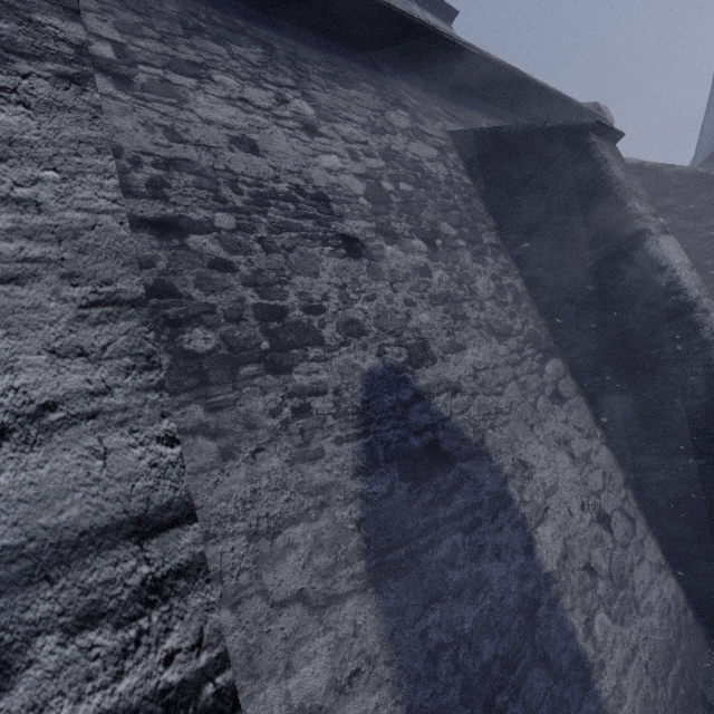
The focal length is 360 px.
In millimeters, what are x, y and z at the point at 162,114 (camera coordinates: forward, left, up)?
(2256, 1230, 1533)

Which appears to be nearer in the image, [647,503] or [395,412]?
[395,412]

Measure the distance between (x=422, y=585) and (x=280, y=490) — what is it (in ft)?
3.11

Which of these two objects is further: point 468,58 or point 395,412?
point 468,58

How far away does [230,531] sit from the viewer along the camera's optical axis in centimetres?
158

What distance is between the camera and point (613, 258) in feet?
10.4

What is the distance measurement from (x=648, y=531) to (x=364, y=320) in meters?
3.23

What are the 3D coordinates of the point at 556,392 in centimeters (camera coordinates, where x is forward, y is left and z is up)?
(330, -184, -33)

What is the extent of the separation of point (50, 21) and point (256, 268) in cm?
128

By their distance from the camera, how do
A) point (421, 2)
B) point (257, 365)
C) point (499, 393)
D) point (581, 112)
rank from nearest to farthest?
point (257, 365) → point (499, 393) → point (581, 112) → point (421, 2)

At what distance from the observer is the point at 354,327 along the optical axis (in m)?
2.38

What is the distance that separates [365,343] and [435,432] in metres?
0.76

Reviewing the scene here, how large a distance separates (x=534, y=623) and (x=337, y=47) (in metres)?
5.25

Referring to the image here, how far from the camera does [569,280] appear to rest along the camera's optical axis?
3.48m

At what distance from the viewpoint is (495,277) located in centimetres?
355

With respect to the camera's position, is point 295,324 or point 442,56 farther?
point 442,56

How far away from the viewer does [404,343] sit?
2.56m

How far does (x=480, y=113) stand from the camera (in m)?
5.04

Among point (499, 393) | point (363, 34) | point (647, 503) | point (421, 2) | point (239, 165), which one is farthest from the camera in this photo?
point (421, 2)

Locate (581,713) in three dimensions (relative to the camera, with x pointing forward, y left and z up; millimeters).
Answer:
(2127, -1339, -2124)

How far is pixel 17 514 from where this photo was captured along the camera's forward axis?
54cm

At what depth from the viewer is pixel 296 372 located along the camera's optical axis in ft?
6.68

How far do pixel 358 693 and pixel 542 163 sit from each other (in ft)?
14.1
